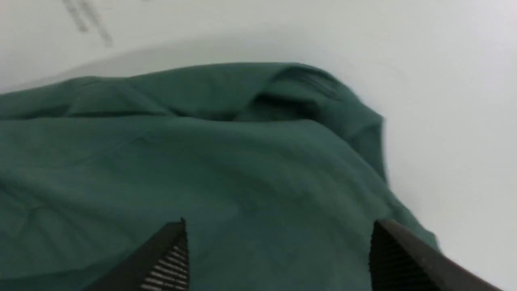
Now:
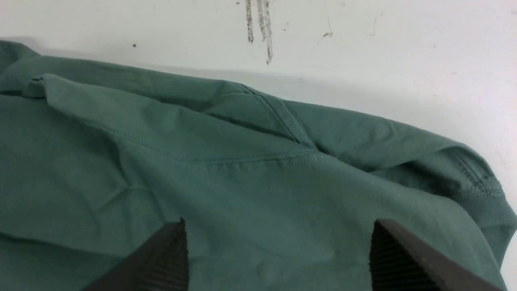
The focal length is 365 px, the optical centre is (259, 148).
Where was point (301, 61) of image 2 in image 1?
[138, 34]
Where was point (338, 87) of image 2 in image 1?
[182, 48]
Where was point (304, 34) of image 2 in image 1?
[130, 6]
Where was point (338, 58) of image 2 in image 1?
[171, 18]
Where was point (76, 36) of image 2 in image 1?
out of view
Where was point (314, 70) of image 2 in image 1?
[154, 38]
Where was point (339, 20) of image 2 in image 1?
out of view
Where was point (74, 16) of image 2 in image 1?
out of view
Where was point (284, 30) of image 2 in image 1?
[110, 7]
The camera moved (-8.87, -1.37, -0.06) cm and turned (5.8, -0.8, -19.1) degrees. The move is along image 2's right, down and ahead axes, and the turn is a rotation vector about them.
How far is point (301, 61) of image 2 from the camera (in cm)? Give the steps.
Match in image 1: (138, 34)
Lens distortion: small
With the camera's turn undone = (138, 34) rotated by (-5.8, 0.8, 19.1) degrees = (184, 42)
Parallax in x = 184 - 301 = -117 px
Pixels from centre = 184 - 259 = -75 px
Depth = (focal length × move right - pixels from centre × move ahead) / parallax = (365 × (-8.87) - (-75) × (-0.06)) / (-117) = (-3237.55 - 4.5) / (-117) = -3242.05 / (-117) = 27.7 cm
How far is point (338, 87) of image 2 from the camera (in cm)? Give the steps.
Match in image 1: (182, 48)
Lens distortion: small
With the camera's turn undone = (182, 48) rotated by (-5.8, 0.8, 19.1) degrees = (219, 68)
Parallax in x = 219 - 338 = -119 px
Pixels from centre = 219 - 259 = -40 px
Depth = (focal length × move right - pixels from centre × move ahead) / parallax = (365 × (-8.87) - (-40) × (-0.06)) / (-119) = (-3237.55 - 2.4) / (-119) = -3239.95 / (-119) = 27.2 cm
